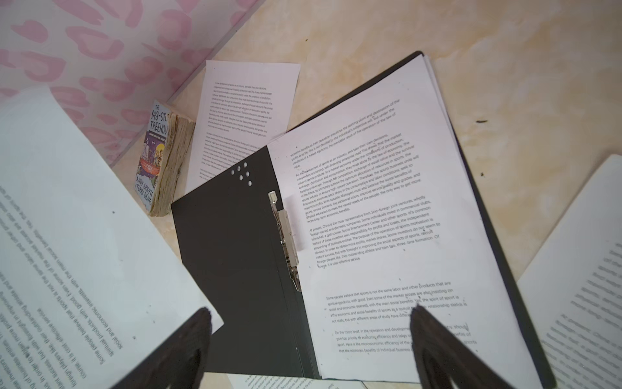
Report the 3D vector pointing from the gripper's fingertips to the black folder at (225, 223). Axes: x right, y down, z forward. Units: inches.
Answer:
[-5.5, -0.2, 10.9]
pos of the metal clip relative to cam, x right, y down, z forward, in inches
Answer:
[-1.5, 1.2, 12.0]
